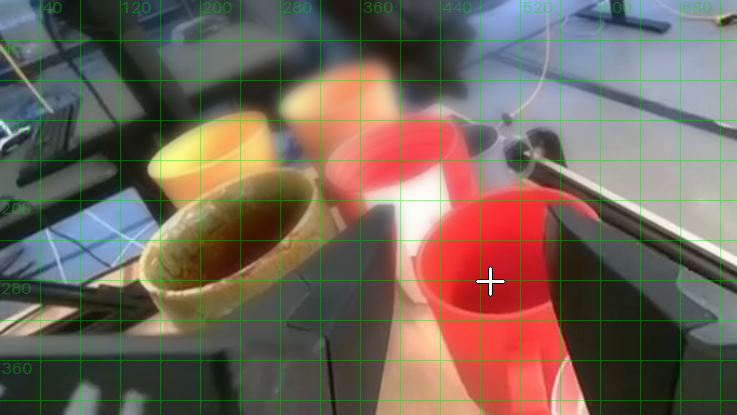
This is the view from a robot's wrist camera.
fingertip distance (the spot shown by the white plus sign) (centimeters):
18.3
